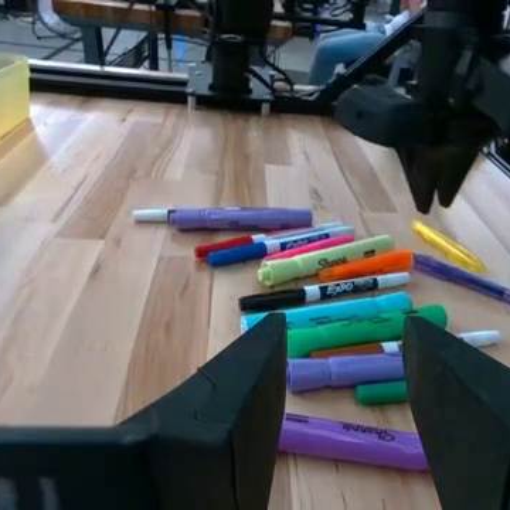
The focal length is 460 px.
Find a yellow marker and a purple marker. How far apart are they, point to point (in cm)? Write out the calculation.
Yellow marker: at (442, 242), depth ≈ 41.7 cm
Purple marker: at (332, 439), depth ≈ 22.9 cm
Offset in the image plane ≈ 15.1 cm
Depth offset = 41.7 − 22.9 = 18.8 cm
Distance = √(offset in the image plane² + depth offset²) = √(15.1² + 18.8²) = 24.1 cm
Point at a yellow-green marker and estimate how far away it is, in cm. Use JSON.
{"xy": [285, 269], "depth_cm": 34.9}
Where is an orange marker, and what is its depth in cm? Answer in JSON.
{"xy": [395, 261], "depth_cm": 38.2}
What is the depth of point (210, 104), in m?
0.693
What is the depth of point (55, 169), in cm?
46.6
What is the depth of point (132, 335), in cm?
29.0
